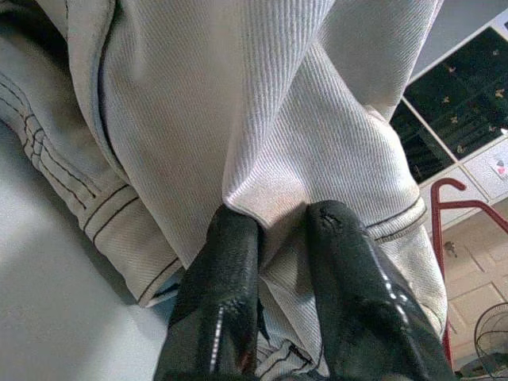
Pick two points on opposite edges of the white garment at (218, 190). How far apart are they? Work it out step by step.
Physical size ≈ 12.8 cm
Endpoints: (55, 190), (417, 190)
Apparent size = 417 - 55 = 362 px
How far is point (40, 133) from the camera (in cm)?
11.4
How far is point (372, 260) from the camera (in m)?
0.07
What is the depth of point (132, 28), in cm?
8.8
